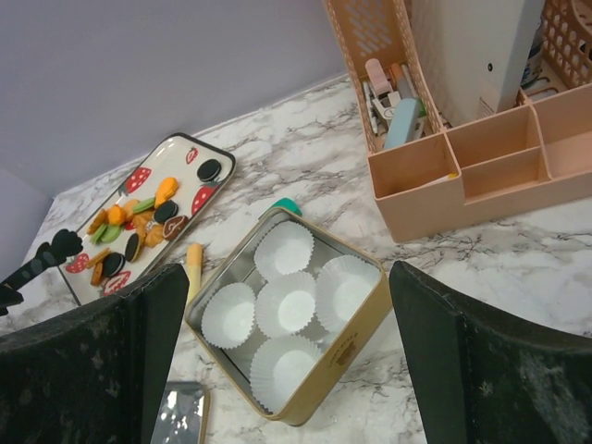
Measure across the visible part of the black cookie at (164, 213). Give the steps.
Real size ≈ 4.4 cm
Opposite edges: (156, 221), (175, 203)
Size in pixels = √((175 - 156)² + (221 - 203)²) = 26 px
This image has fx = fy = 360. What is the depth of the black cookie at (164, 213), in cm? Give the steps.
Distance from the camera = focal length · real size / size in pixels = 360 · 4.4 / 26 = 60.9 cm
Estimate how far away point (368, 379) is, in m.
0.356
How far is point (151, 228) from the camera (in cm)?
62.7
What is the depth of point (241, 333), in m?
0.438
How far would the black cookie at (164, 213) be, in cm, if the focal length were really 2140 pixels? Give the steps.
Distance from the camera = focal length · real size / size in pixels = 2140 · 4.4 / 26 = 362.2 cm
